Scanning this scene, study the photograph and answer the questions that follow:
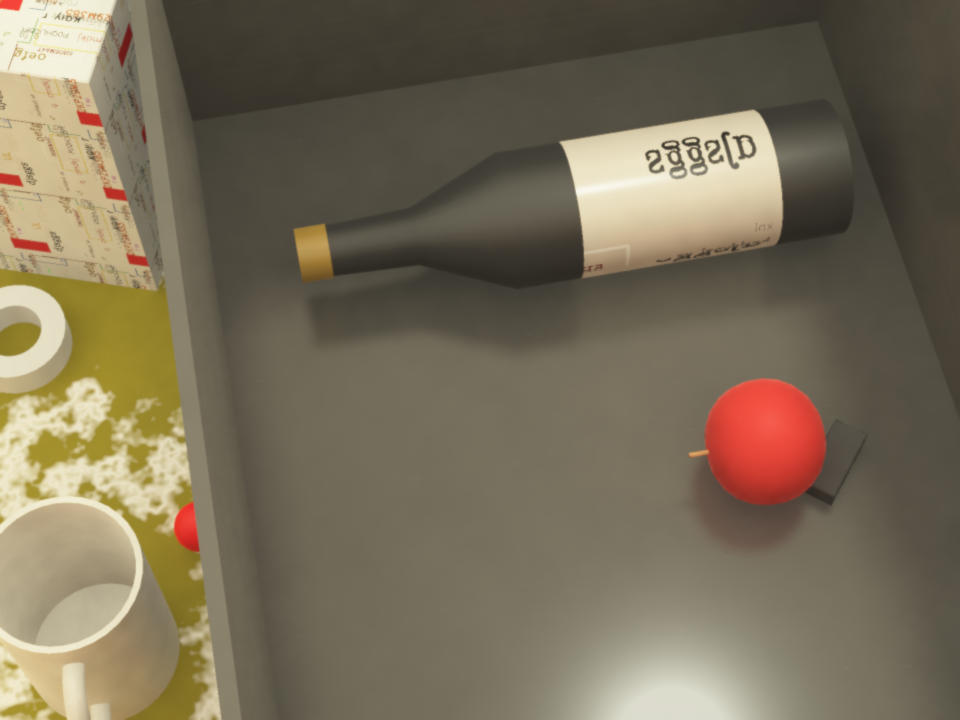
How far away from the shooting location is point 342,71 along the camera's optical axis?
3.446 ft

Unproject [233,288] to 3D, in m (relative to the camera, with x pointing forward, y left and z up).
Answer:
(1.010, 0.139, 0.040)

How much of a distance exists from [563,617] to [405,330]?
18.8 cm

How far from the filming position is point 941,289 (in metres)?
0.96

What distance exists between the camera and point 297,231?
0.97 metres

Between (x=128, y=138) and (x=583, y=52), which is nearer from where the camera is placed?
(x=128, y=138)

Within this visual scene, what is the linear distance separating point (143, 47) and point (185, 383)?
0.579 feet

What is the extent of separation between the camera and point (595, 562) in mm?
931

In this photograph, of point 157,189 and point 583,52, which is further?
point 583,52

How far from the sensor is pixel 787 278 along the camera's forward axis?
1.01m

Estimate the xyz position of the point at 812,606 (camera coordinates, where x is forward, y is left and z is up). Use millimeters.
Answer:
(919, -171, -127)

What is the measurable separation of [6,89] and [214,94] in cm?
20.4

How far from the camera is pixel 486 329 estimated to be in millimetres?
996

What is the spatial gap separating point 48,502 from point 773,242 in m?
0.42

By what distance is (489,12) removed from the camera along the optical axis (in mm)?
1029

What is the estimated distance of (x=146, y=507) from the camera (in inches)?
37.42
